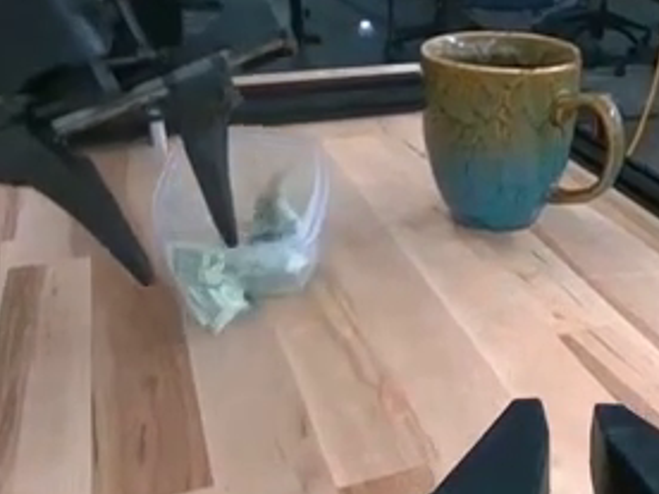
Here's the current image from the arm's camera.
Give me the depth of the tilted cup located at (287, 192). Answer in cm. Approximately 46.8 cm.
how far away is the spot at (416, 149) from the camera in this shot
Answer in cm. Approximately 66.5 cm.
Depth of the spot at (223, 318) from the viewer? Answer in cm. Approximately 42.6 cm.
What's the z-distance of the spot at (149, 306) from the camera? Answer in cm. Approximately 45.4 cm.
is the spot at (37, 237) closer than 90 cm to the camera Yes.
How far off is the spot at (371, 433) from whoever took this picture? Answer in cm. Approximately 34.3 cm.
